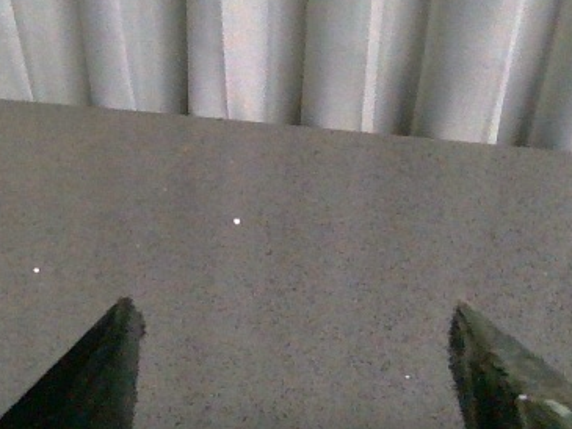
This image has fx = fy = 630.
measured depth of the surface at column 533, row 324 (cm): 46.8
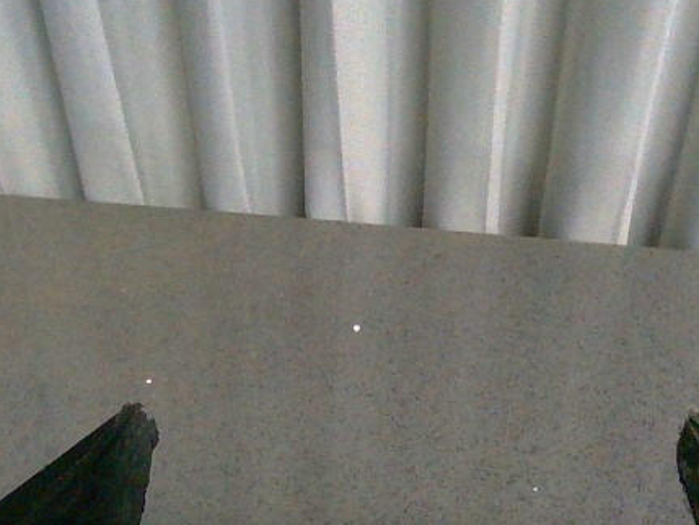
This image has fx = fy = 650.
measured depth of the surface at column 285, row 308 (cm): 58.0
